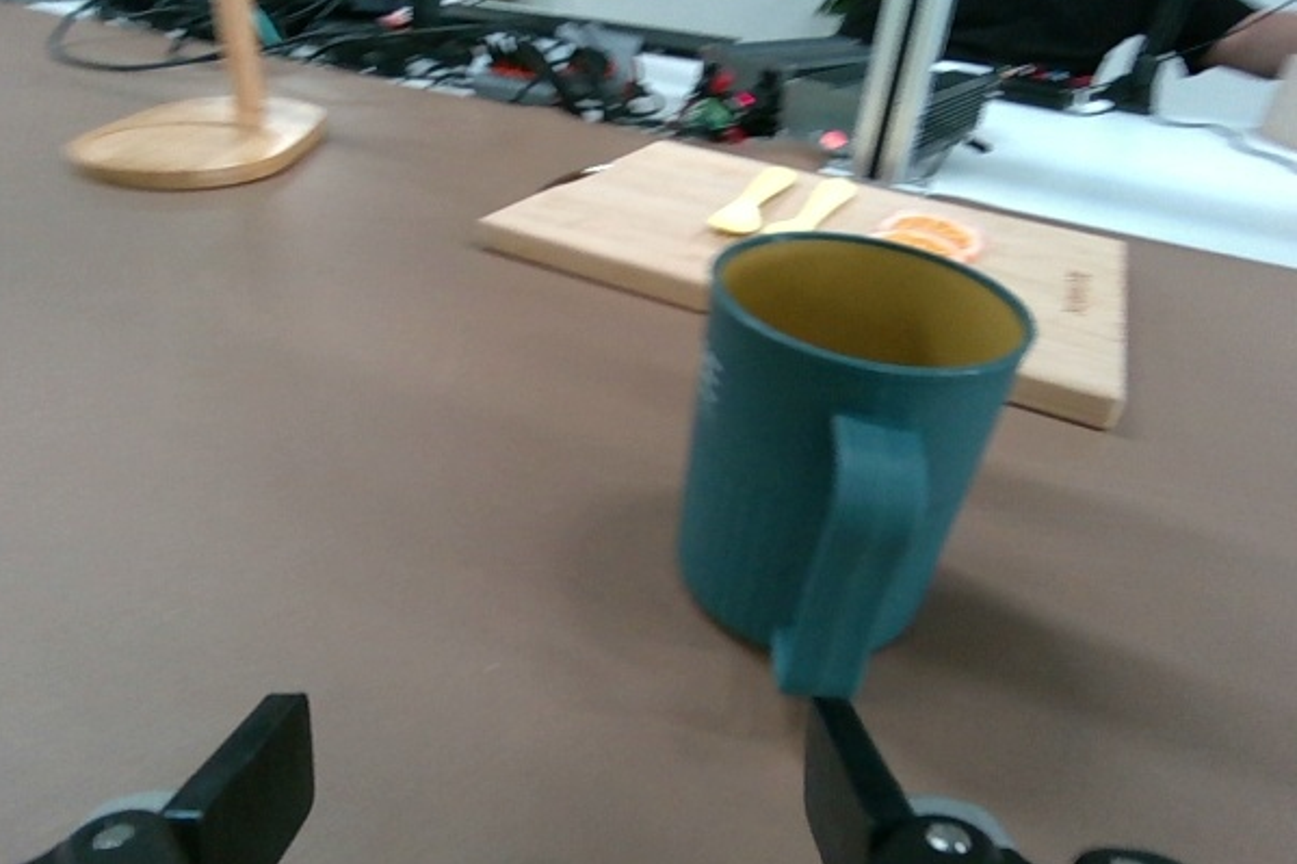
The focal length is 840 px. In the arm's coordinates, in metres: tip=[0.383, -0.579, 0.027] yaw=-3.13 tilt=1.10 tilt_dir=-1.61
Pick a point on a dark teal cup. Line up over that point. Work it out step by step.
Dark teal cup: at (780, 483)
Where the gripper would land: (551, 848)
Offset right in the picture ≈ 0.052 m
Offset up in the picture ≈ 0.062 m
Picture right, in the arm's axes = (cos(yaw), sin(yaw)) = (cos(-3.13), sin(-3.13)) = (-1.000, -0.012)
Picture up, in the arm's axes = (-sin(yaw), cos(yaw)) = (0.012, -1.000)
Move = offset right × picture right + offset up × picture up = 0.052 × (-1.000, -0.012) + 0.062 × (0.012, -1.000) = (-0.051, -0.063) m
New position = tip + move = (0.383, -0.579) + (-0.051, -0.063) = (0.332, -0.642) m
Length of the move = √((-0.051)² + (-0.063)²) = 0.081 m
Lined up already (within 0.02 m)? 0.081 ≥ 0.02, so no
